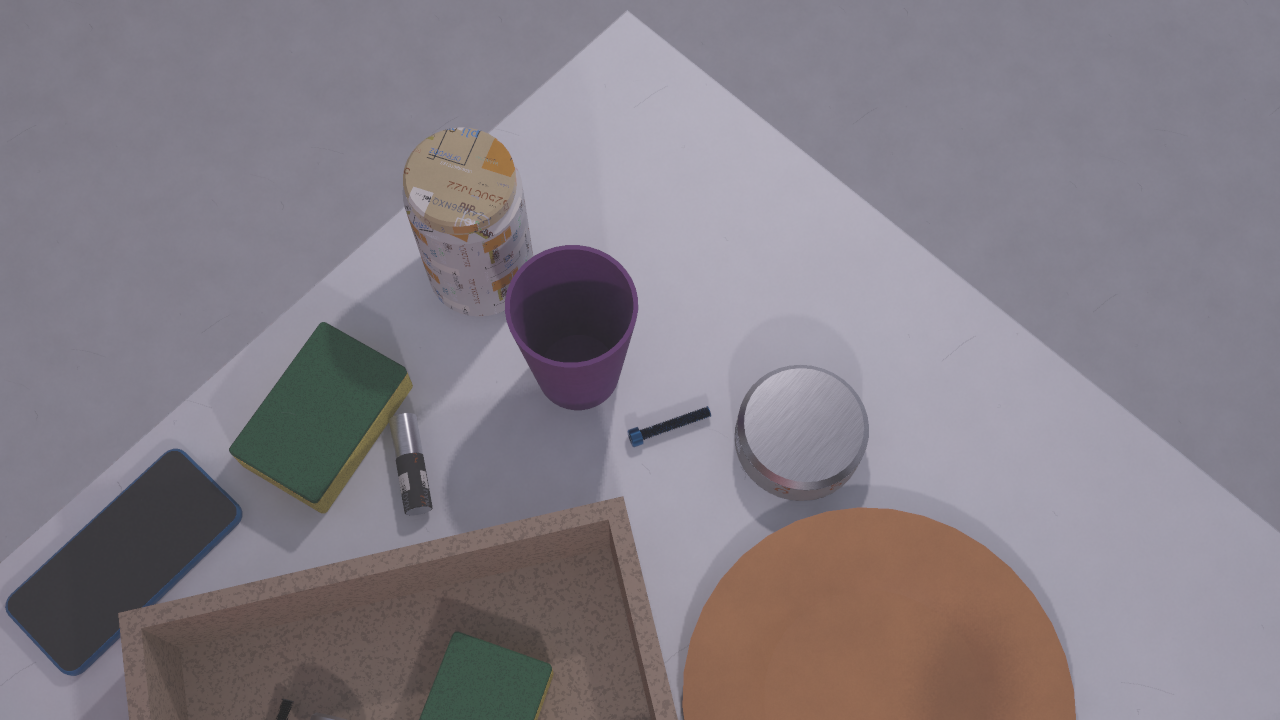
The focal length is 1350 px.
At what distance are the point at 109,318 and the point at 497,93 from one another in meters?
0.546

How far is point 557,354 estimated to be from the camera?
915 millimetres

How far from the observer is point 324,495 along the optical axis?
33.74 inches

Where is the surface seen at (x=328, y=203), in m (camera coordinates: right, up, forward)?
(-0.383, 0.192, 1.656)

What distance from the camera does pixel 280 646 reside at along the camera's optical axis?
84.4 cm

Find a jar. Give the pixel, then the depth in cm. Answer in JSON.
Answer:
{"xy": [467, 218], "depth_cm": 80.2}

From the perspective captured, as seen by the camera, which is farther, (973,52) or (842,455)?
(973,52)

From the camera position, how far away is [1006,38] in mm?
1749

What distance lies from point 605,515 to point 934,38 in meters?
1.148

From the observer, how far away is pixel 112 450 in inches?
60.62

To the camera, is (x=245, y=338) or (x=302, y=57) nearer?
(x=245, y=338)

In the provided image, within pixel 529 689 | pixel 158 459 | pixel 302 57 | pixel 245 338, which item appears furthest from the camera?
pixel 302 57

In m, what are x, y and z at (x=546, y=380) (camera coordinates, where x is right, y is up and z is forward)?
(-0.059, -0.013, 0.844)

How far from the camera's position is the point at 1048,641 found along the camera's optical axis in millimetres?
836

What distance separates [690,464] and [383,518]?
0.668 ft

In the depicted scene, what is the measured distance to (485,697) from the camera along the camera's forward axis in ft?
2.655

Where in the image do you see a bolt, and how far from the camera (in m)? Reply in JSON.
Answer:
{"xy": [666, 426], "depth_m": 0.891}

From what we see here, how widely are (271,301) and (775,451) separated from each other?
0.925 m

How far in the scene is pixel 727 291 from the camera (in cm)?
93.7
